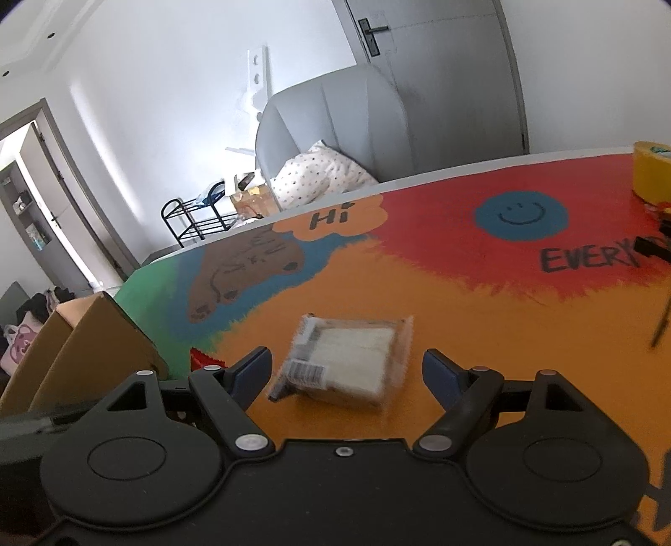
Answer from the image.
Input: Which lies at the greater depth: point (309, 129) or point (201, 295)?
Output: point (309, 129)
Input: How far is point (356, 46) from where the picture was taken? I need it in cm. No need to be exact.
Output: 138
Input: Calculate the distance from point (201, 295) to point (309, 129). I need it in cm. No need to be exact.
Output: 73
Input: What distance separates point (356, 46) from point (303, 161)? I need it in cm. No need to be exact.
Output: 109
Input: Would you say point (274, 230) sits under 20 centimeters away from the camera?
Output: Nope.
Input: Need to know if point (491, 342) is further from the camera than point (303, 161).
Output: Nope.
